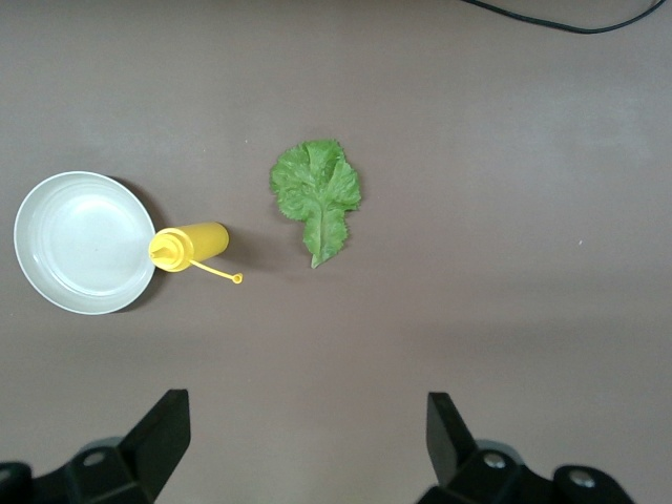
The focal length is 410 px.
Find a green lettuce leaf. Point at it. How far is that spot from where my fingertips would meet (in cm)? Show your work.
Where the fingertips would meet: pixel (311, 401), depth ≈ 16.4 cm
Green lettuce leaf: pixel (313, 181), depth ≈ 54.6 cm
Ahead = object depth − fingertip depth = 54.6 − 16.4 = 38.2 cm
Right of the fingertips ≈ -2.3 cm
Down from the fingertips ≈ -15.7 cm
Straight-line distance = √(ahead² + right² + down²) = √(38.2² + (-2.3)² + (-15.7)²) = 41.4 cm
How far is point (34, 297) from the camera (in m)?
0.593
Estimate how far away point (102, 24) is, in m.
0.534
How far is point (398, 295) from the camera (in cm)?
58.1
